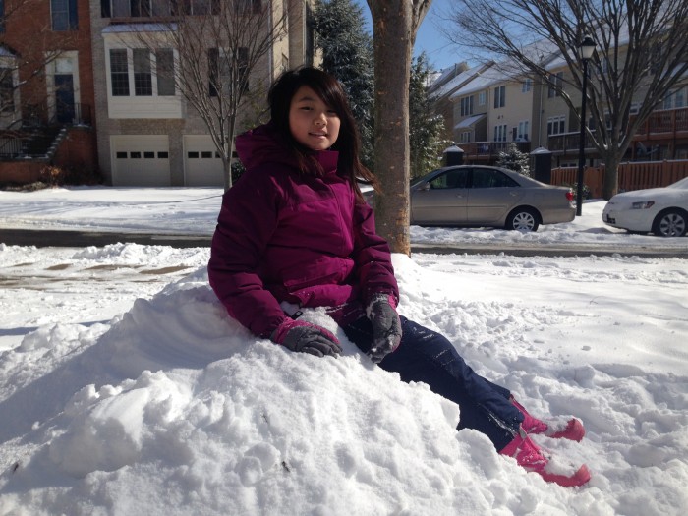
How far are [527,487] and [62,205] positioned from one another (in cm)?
1774

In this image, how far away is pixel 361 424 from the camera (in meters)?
1.97

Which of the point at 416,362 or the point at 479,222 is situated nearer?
the point at 416,362

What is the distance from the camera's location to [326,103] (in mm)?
2541

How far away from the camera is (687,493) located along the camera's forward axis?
7.41ft

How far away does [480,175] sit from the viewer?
1223 cm

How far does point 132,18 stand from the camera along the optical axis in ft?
76.7

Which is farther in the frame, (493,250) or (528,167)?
(528,167)

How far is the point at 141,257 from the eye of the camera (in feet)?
26.6

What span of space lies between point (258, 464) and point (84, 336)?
2316 millimetres

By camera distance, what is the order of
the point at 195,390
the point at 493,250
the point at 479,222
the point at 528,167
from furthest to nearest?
the point at 528,167, the point at 479,222, the point at 493,250, the point at 195,390

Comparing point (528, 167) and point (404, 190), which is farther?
point (528, 167)

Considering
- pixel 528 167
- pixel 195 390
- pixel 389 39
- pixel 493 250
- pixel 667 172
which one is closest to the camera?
pixel 195 390

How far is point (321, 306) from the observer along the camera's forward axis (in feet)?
8.04

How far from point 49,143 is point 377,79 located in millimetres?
24077

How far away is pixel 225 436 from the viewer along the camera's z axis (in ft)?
5.94

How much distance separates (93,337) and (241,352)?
1.69 meters

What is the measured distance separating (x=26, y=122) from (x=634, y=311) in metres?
27.8

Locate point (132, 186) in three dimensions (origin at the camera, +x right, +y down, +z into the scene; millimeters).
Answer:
(-10057, -3407, 26000)

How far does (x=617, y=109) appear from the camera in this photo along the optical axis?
17734 millimetres

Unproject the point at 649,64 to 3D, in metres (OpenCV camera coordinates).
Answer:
(9.35, -5.93, 16.78)

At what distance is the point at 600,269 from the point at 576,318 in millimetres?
3392

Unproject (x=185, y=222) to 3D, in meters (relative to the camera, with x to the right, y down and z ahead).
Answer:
(-3.93, -0.88, 13.57)
